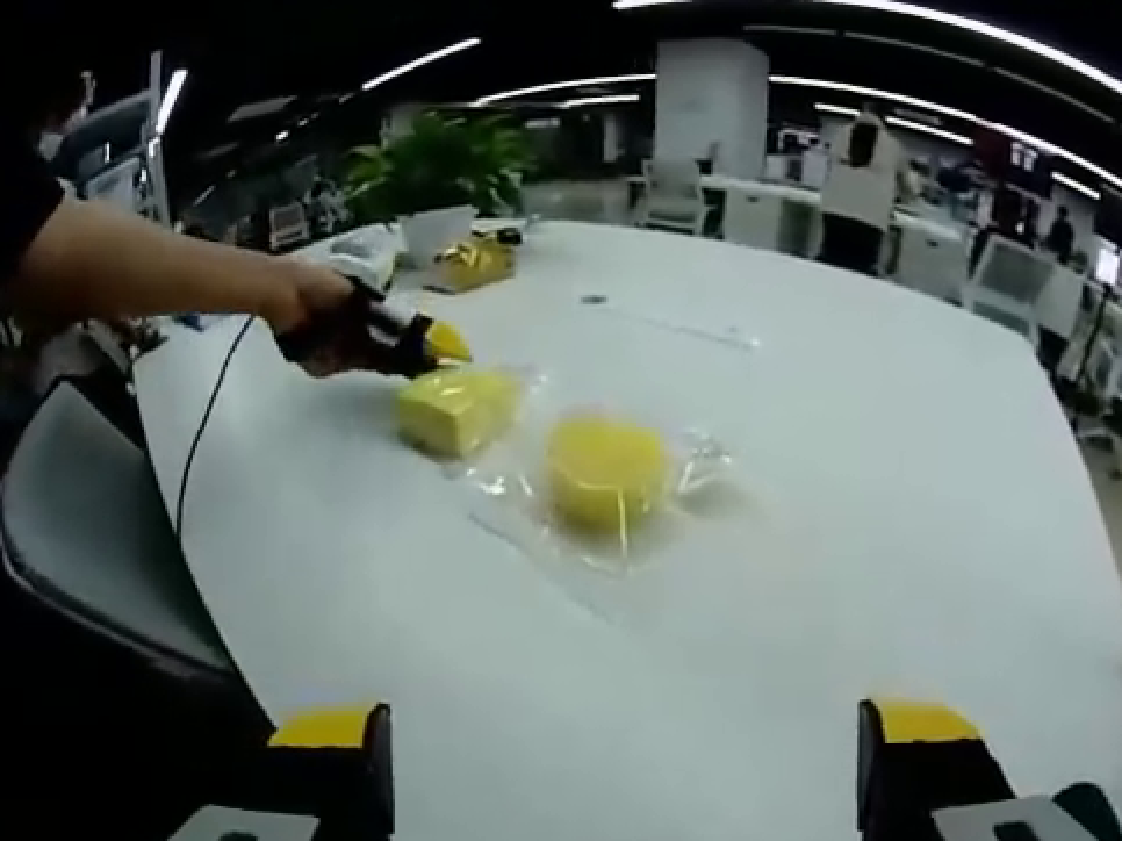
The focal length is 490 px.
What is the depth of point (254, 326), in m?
0.722
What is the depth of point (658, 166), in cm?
283.8
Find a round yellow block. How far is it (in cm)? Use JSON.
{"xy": [607, 470], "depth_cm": 29.8}
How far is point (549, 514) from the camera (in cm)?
32.3
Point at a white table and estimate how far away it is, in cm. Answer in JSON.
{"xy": [851, 482], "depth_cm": 35.0}
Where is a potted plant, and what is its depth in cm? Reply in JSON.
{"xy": [444, 166], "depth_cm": 70.1}
